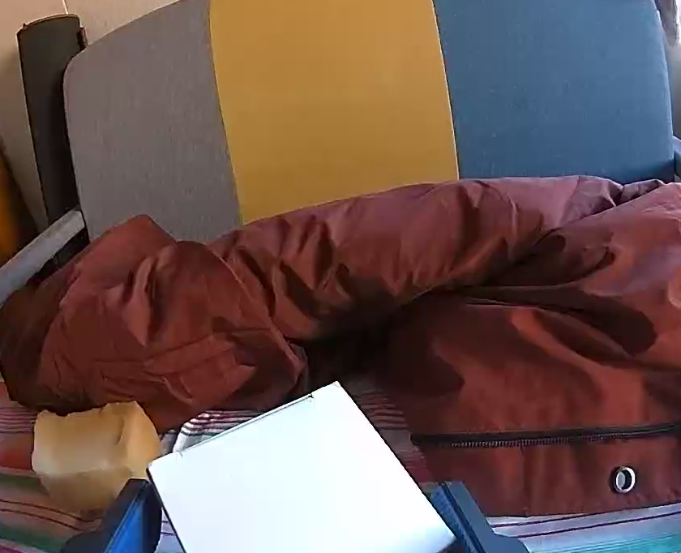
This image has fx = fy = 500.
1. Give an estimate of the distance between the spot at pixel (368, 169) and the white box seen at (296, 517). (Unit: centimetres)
74.0 cm
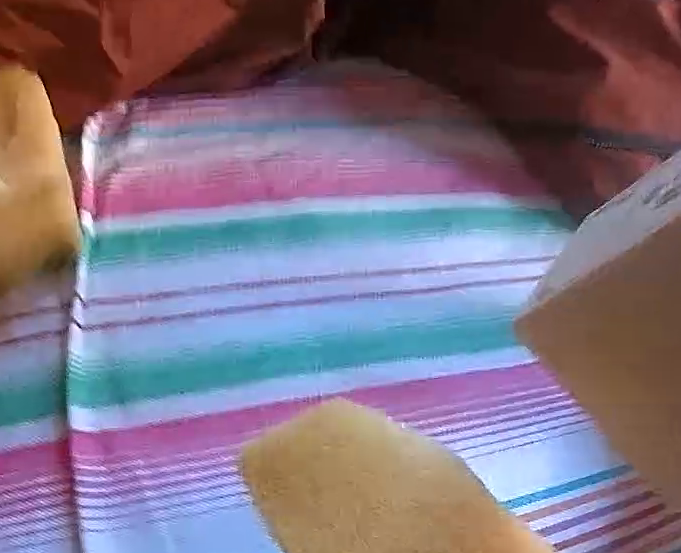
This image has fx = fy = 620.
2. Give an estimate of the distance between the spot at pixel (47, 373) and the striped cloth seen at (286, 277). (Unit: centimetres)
7.2 cm
